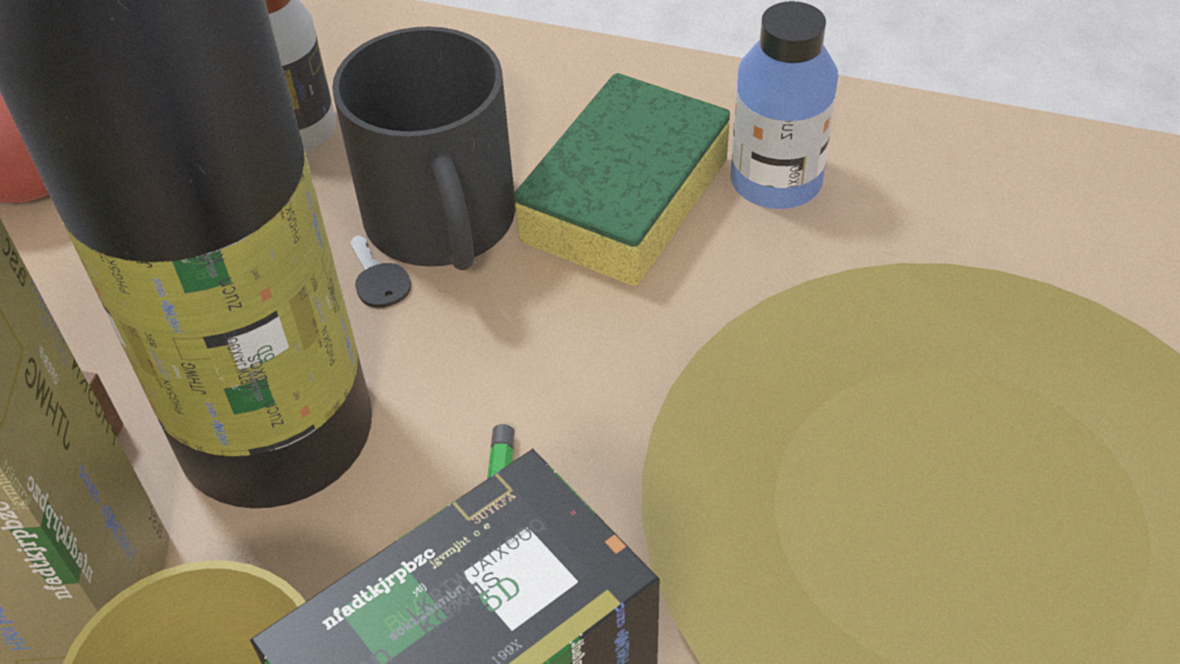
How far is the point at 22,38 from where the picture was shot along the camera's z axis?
1.242ft

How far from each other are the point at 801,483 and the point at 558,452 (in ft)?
0.348

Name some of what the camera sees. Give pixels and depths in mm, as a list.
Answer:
- bottle (784, 109): 615 mm
- mug (432, 160): 588 mm

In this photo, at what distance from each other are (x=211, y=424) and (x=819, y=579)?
0.818 ft

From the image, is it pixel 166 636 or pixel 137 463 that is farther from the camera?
pixel 137 463

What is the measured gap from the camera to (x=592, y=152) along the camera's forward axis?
2.119 ft

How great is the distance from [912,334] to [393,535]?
0.251 m

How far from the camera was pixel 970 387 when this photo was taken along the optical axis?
0.584m

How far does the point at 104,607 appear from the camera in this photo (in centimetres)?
43.4

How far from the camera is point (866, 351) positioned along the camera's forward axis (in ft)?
1.949

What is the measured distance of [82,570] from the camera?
451 mm

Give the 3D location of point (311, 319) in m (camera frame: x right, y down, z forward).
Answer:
(-0.106, -0.005, 0.498)

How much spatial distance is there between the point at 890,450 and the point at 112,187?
33.3cm

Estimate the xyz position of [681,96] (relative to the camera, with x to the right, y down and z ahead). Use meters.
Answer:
(0.047, -0.121, 0.671)

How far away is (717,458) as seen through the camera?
0.555m

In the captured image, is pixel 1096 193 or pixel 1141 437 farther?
pixel 1096 193

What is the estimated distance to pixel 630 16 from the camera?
1.846 meters

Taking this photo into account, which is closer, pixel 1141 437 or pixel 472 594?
pixel 472 594
